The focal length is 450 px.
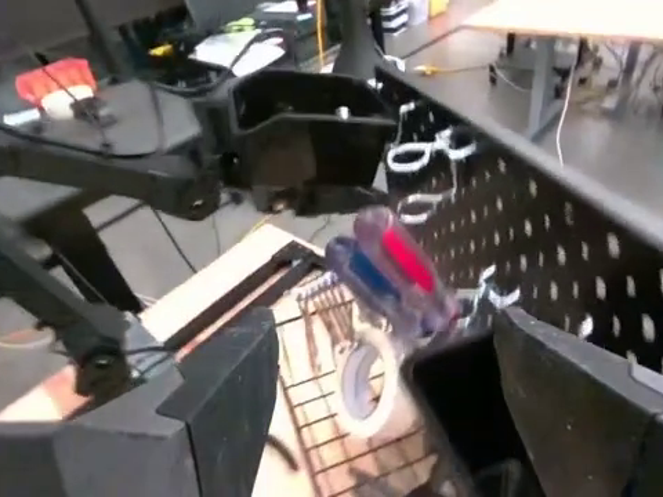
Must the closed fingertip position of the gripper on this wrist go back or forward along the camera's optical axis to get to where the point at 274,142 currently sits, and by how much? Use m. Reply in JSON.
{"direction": "forward", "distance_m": 0.271}

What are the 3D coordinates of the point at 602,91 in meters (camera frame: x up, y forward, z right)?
(1.052, 2.922, 1.821)

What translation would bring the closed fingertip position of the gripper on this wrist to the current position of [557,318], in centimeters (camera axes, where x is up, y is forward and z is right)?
(-2.7, 18.2, 13.6)

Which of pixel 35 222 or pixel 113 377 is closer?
pixel 113 377

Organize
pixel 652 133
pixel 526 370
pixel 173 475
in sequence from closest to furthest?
1. pixel 173 475
2. pixel 526 370
3. pixel 652 133

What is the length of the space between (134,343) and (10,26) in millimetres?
2816

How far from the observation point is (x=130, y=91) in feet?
3.792

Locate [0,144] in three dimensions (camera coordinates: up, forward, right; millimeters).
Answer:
(98, 426, -310)

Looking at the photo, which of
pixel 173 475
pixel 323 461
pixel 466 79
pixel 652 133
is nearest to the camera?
pixel 173 475

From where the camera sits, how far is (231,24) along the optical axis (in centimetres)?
242.9

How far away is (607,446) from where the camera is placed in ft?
0.212

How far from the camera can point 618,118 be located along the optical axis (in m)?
2.638

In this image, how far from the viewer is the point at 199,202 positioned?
501 millimetres

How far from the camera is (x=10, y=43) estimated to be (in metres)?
2.633

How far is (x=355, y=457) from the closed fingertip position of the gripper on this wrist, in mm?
503

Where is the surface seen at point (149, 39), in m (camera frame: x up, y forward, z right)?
(1.440, 3.103, -1.247)

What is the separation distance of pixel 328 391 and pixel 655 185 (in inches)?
86.45

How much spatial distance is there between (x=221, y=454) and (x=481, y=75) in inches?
153.34

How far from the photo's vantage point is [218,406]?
0.068m

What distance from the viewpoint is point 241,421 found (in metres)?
0.077

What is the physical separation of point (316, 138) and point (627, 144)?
266.9 centimetres

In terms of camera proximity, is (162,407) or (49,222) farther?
(49,222)

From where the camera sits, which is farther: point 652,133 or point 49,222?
point 652,133

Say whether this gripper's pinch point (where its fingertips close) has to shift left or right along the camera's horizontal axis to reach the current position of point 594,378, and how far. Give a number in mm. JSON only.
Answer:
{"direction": "right", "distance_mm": 26}

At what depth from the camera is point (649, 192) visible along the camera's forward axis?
81.01 inches

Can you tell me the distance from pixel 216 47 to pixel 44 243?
1672 millimetres

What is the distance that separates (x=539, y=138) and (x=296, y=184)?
2.606 meters
